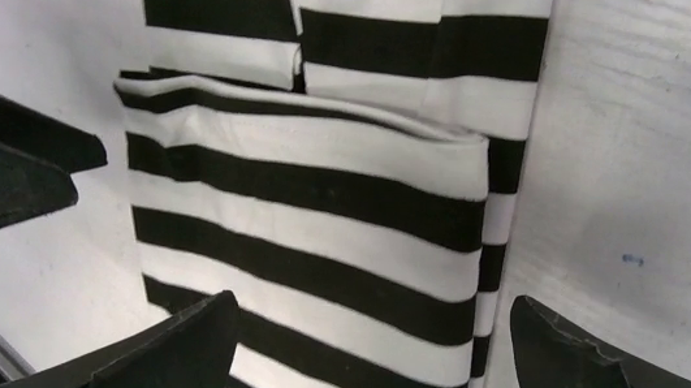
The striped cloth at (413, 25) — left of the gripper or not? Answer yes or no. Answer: no
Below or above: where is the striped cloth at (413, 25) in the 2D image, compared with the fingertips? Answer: In the 2D image, the striped cloth at (413, 25) is above the fingertips.
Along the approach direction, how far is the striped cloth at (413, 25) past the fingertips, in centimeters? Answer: 10.1 centimeters more.
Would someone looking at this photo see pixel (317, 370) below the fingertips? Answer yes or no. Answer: Yes.
